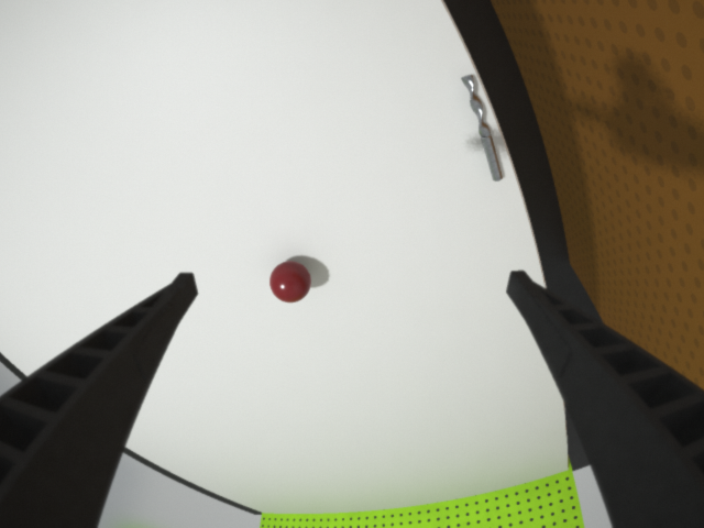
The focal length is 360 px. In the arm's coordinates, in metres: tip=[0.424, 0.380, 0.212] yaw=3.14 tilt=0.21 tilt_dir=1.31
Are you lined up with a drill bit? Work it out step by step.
Drill bit: pixel (483, 130)
Spot straight below the gripper: (365, 111)
Offset right in the picture ≈ 0.090 m
Offset up in the picture ≈ -0.008 m
Picture right, in the arm's axes = (cos(yaw), sin(yaw)) = (cos(3.14), sin(3.14)) = (-1.000, 0.002)
Picture up, in the arm's axes = (-sin(yaw), cos(yaw)) = (-0.002, -1.000)
Move = offset right × picture right + offset up × picture up = 0.090 × (-1.000, 0.002) + (-0.008) × (-0.002, -1.000) = (-0.090, 0.008) m
Target = tip + move = (0.424, 0.380) + (-0.090, 0.008) = (0.334, 0.388) m
Distance to move = √((-0.090)² + 0.008²) = 0.090 m
Lined up (within 0.02 m)? 0.090 ≥ 0.02, so no
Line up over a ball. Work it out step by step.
Ball: pixel (289, 282)
Spot straight below the gripper: (365, 111)
Offset right in the picture ≈ -0.064 m
Offset up in the picture ≈ -0.141 m
Picture right, in the arm's axes = (cos(yaw), sin(yaw)) = (cos(3.14), sin(3.14)) = (-1.000, 0.002)
Picture up, in the arm's axes = (-sin(yaw), cos(yaw)) = (-0.002, -1.000)
Move = offset right × picture right + offset up × picture up = -0.064 × (-1.000, 0.002) + (-0.141) × (-0.002, -1.000) = (0.064, 0.141) m
Target = tip + move = (0.424, 0.380) + (0.064, 0.141) = (0.488, 0.521) m
Distance to move = √(0.064² + 0.141²) = 0.155 m
Lined up before moving (within 0.02 m)? 0.155 ≥ 0.02, so no
